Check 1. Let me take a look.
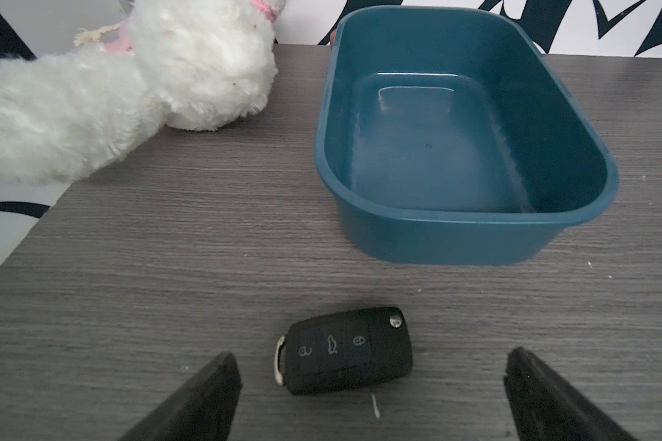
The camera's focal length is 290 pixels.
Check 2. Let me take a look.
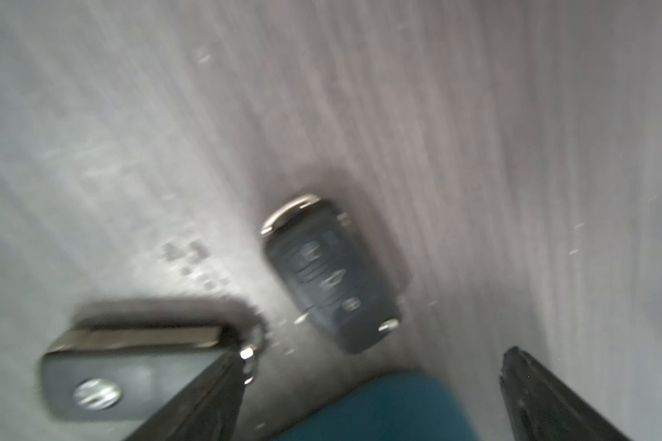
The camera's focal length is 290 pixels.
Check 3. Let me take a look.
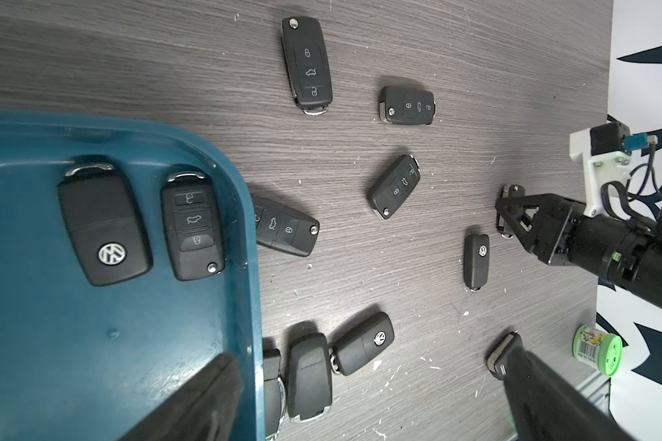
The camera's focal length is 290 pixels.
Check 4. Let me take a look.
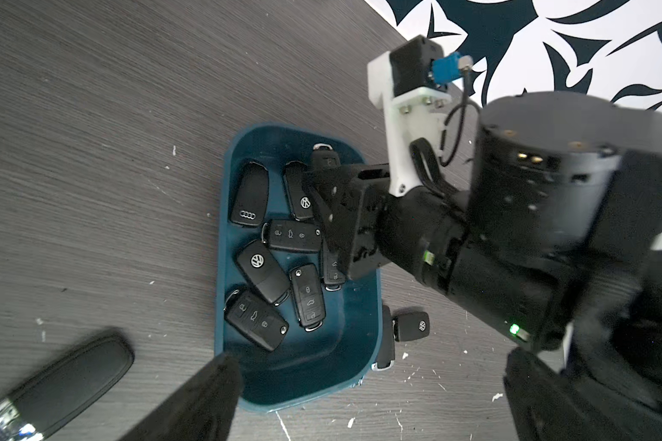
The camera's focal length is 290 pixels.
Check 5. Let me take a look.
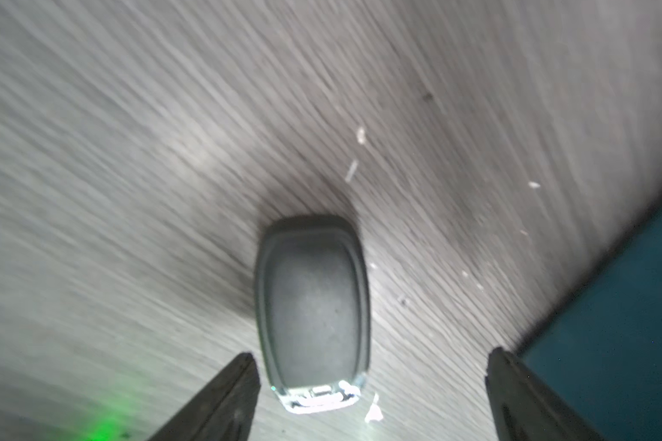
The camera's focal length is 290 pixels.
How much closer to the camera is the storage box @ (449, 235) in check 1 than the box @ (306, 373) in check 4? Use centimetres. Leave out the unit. 14.3
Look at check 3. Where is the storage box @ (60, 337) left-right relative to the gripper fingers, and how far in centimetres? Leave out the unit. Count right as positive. -18.6
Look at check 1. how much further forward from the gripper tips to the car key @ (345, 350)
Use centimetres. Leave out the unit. 3.5
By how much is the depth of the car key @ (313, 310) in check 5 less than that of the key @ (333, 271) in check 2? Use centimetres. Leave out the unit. 2.2
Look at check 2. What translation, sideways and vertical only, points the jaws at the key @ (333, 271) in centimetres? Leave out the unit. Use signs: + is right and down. (-1.3, -1.9)
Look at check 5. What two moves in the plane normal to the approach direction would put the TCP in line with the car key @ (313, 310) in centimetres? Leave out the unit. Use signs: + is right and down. (-1.7, -2.2)
